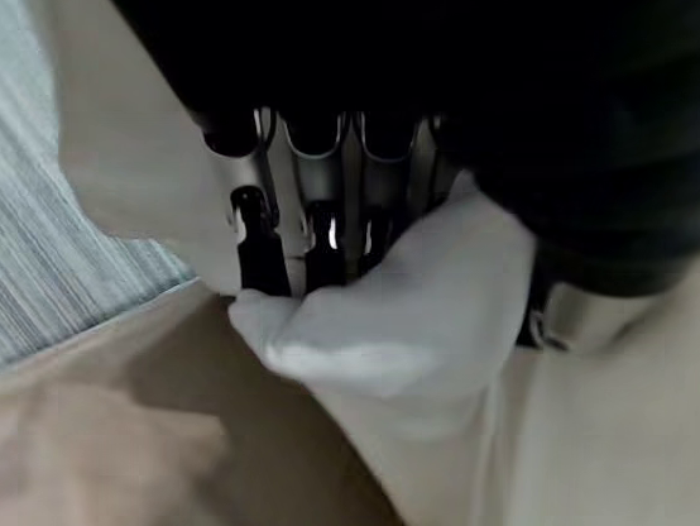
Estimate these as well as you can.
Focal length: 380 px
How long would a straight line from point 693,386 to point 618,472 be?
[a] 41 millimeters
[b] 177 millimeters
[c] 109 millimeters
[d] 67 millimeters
[a] 41 millimeters
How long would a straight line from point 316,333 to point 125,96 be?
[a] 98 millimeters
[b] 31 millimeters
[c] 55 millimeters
[a] 98 millimeters
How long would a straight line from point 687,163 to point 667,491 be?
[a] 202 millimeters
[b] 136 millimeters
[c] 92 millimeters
[b] 136 millimeters
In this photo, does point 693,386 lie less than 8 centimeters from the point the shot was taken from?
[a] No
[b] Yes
[a] No
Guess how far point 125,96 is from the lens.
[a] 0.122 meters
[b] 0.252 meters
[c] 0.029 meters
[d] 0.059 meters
[a] 0.122 meters
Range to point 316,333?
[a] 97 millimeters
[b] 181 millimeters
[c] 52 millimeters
[a] 97 millimeters
